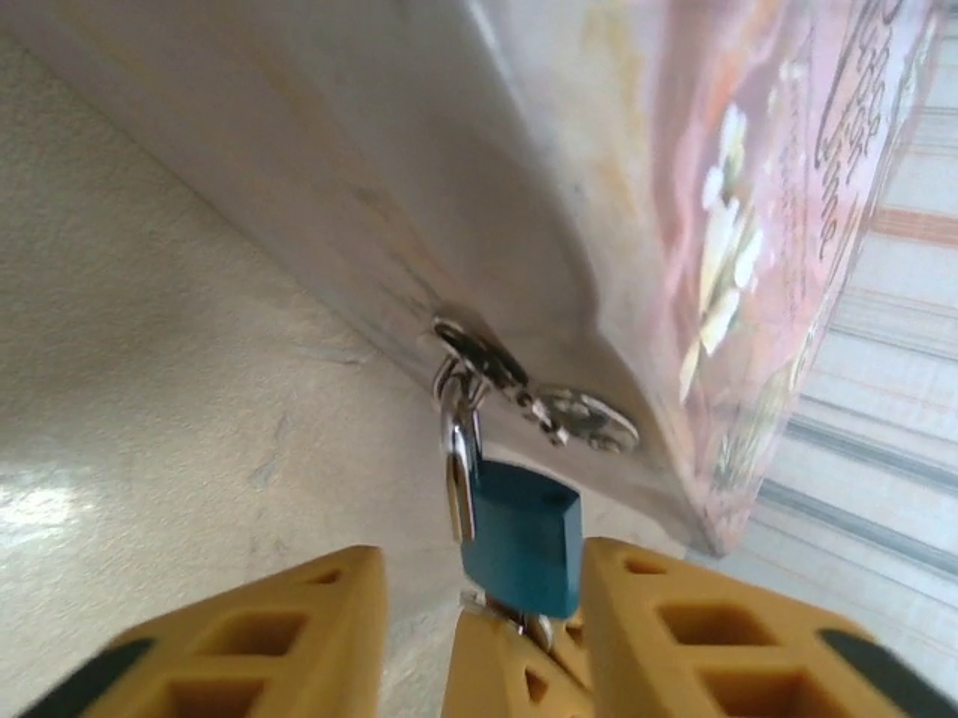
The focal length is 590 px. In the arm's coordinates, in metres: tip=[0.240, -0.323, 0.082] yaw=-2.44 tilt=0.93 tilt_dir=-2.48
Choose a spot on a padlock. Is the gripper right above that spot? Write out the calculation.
Padlock: at (524, 552)
Going straight down, the gripper lands at: (244, 428)
Error right in the picture ≈ 0.011 m
Error up in the picture ≈ -0.004 m
Picture right, in the arm's axes = (cos(yaw), sin(yaw)) = (cos(-2.44), sin(-2.44)) = (-0.764, -0.645)
Picture up, in the arm's axes = (-sin(yaw), cos(yaw)) = (0.645, -0.764)
Move = error right * picture right + error up * picture up = 0.011 * (-0.764, -0.645) + (-0.004) * (0.645, -0.764) = (-0.011, -0.004) m
Target = tip + move = (0.240, -0.323) + (-0.011, -0.004) = (0.229, -0.327) m
Distance to move = sqrt((-0.011)^2 + (-0.004)^2) = 0.012 m
Lined up (within 0.02 m)? 0.012 < 0.02, so yes
